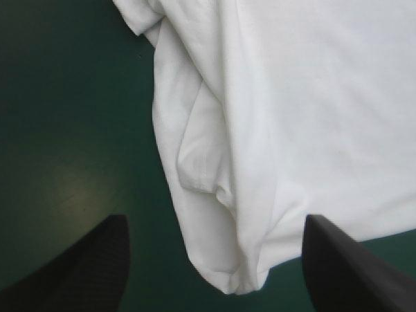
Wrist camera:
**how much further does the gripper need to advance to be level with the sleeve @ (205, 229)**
0.132m

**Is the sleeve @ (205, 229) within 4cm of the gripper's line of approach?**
No

